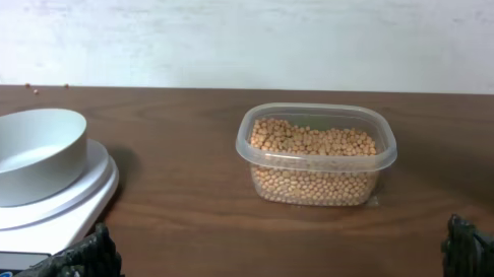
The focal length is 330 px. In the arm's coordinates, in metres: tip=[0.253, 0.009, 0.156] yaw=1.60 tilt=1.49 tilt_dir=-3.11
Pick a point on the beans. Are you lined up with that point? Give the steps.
Beans: pixel (314, 143)
Spot straight below the gripper: below the image
Error right in the image: about 0.041 m
Error up in the image: about 0.247 m
Image right, in the arm's axes = (cos(yaw), sin(yaw)) = (cos(1.60), sin(1.60)) = (-0.029, 1.000)
Image up, in the arm's axes = (-sin(yaw), cos(yaw)) = (-1.000, -0.029)
Move = error right * image right + error up * image up = 0.041 * (-0.029, 1.000) + 0.247 * (-1.000, -0.029) = (-0.248, 0.034) m
Target = tip + move = (0.253, 0.009) + (-0.248, 0.034) = (0.005, 0.043) m
Distance to move = sqrt((-0.248)^2 + 0.034^2) = 0.250 m
Lined up (within 0.02 m)? 0.250 >= 0.02, so no
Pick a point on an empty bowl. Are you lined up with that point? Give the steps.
Empty bowl: pixel (18, 153)
Spot straight below the gripper: below the image
Error right in the image: about -0.274 m
Error up in the image: about 0.229 m
Image right, in the arm's axes = (cos(yaw), sin(yaw)) = (cos(1.60), sin(1.60)) = (-0.029, 1.000)
Image up, in the arm's axes = (-sin(yaw), cos(yaw)) = (-1.000, -0.029)
Move = error right * image right + error up * image up = -0.274 * (-0.029, 1.000) + 0.229 * (-1.000, -0.029) = (-0.221, -0.281) m
Target = tip + move = (0.253, 0.009) + (-0.221, -0.281) = (0.032, -0.272) m
Distance to move = sqrt((-0.221)^2 + (-0.281)^2) = 0.357 m
Lined up (within 0.02 m)? 0.357 >= 0.02, so no
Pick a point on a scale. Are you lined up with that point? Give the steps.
Scale: pixel (73, 209)
Spot straight below the gripper: below the image
Error right in the image: about -0.192 m
Error up in the image: about 0.173 m
Image right, in the arm's axes = (cos(yaw), sin(yaw)) = (cos(1.60), sin(1.60)) = (-0.029, 1.000)
Image up, in the arm's axes = (-sin(yaw), cos(yaw)) = (-1.000, -0.029)
Move = error right * image right + error up * image up = -0.192 * (-0.029, 1.000) + 0.173 * (-1.000, -0.029) = (-0.167, -0.197) m
Target = tip + move = (0.253, 0.009) + (-0.167, -0.197) = (0.086, -0.188) m
Distance to move = sqrt((-0.167)^2 + (-0.197)^2) = 0.258 m
Lined up (within 0.02 m)? 0.258 >= 0.02, so no
